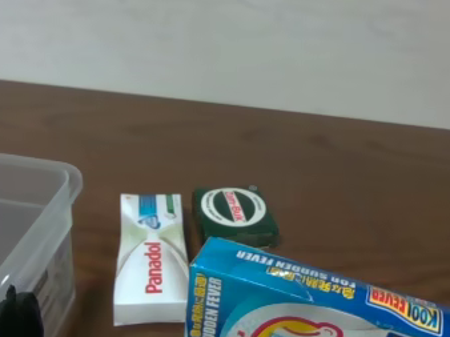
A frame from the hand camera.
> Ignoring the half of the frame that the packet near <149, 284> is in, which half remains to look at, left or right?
Right
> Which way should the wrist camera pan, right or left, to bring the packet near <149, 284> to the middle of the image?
Left
